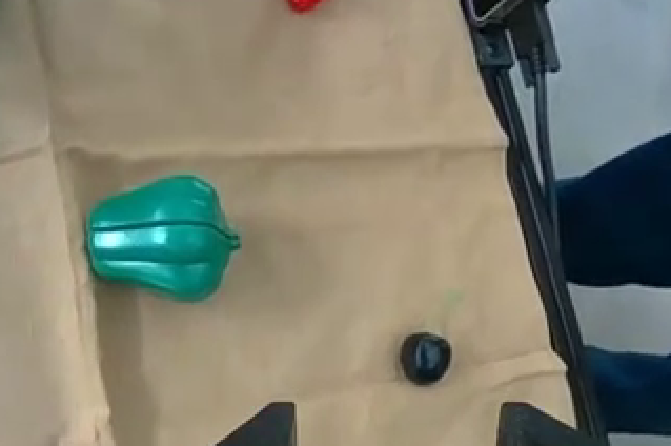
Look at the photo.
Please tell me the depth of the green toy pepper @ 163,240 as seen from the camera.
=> ~26.1 centimetres.
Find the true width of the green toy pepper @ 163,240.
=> ~5.6 centimetres.
